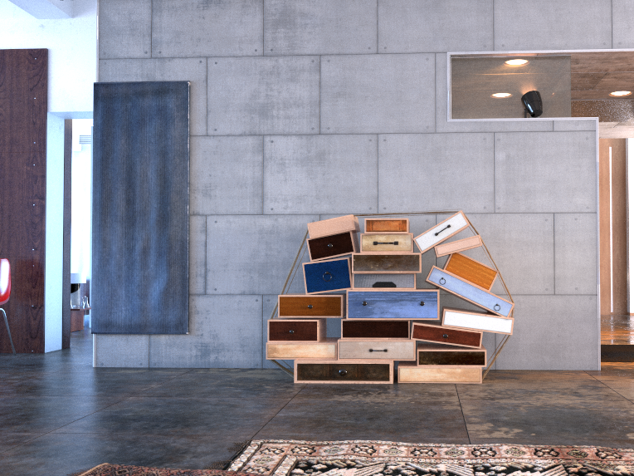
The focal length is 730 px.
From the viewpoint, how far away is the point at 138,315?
6554mm

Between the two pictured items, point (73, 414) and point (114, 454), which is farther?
point (73, 414)

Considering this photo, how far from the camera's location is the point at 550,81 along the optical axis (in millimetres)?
6260

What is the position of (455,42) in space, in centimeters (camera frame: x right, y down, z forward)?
(119, -168, 629)

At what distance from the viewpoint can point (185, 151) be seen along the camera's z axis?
21.6ft

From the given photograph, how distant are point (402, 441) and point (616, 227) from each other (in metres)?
8.27

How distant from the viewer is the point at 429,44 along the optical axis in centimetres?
632

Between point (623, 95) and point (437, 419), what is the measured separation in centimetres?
506

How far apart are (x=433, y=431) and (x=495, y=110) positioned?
134 inches

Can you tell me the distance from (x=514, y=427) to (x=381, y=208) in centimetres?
281

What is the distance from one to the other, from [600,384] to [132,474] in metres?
3.62

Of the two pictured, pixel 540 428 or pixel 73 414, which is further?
pixel 73 414

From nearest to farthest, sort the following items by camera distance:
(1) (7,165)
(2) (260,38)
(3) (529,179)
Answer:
(3) (529,179), (2) (260,38), (1) (7,165)

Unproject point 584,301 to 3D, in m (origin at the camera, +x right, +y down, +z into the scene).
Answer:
(2.26, 0.53, 6.04)

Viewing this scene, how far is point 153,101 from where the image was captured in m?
6.63

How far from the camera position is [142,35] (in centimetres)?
670

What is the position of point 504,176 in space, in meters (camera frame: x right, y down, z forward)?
(1.61, -0.53, 6.18)

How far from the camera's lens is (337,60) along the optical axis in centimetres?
644

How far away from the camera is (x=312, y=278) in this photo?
18.7 feet

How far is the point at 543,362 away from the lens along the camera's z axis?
239 inches

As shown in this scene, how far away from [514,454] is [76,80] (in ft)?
20.7

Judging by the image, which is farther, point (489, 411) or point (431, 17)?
point (431, 17)

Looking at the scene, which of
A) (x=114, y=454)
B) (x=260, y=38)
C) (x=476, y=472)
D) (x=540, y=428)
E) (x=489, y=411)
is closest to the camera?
(x=476, y=472)
